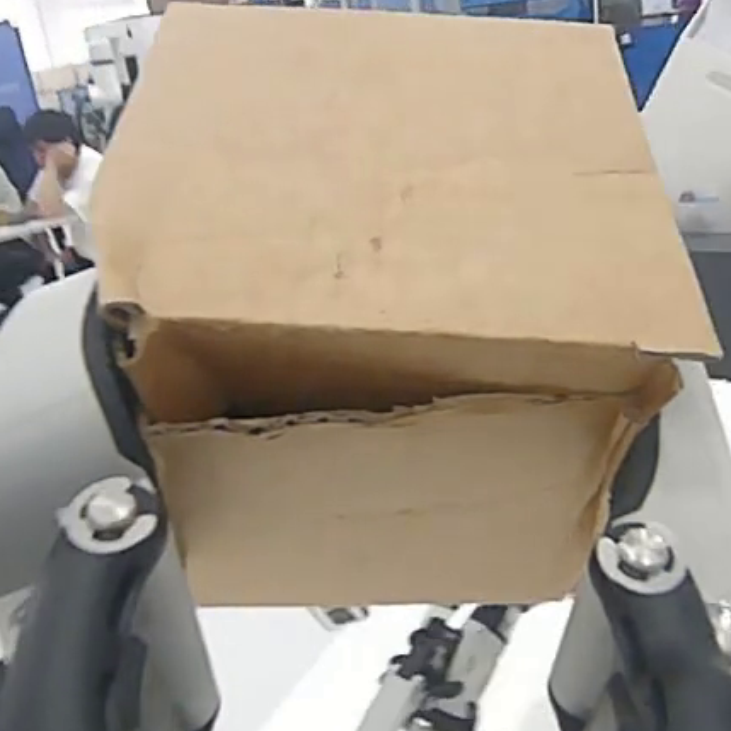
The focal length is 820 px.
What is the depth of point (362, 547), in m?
0.13
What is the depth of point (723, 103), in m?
1.21
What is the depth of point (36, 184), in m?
3.32
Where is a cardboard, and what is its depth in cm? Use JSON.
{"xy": [401, 297], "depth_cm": 10.2}
